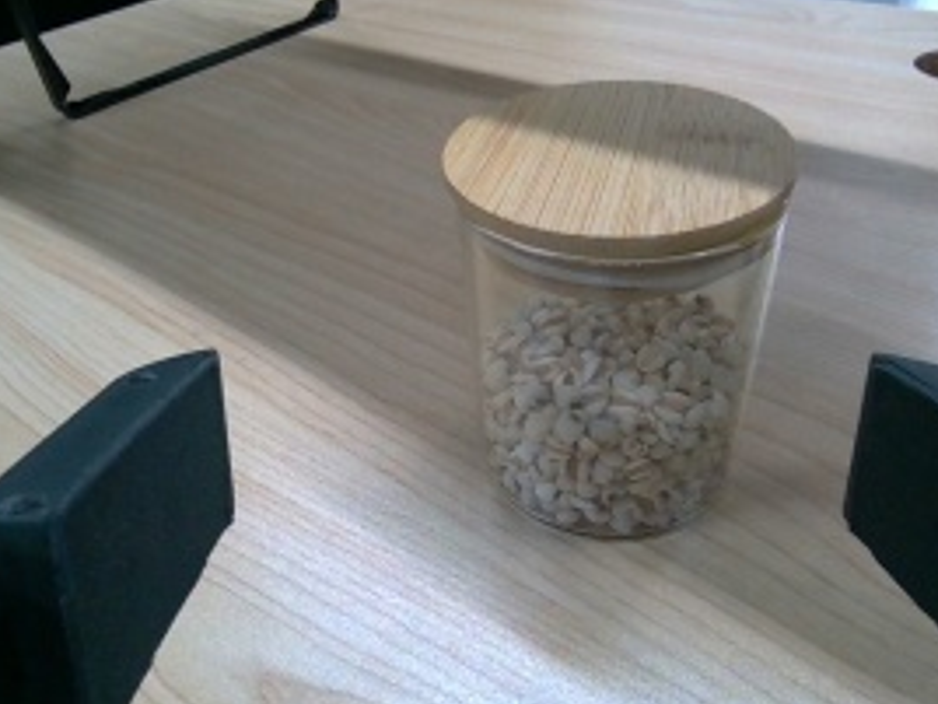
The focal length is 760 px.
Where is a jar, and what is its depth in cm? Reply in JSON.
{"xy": [617, 320], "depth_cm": 13.5}
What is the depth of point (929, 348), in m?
0.216
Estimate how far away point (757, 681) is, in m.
0.144
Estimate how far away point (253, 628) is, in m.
0.164
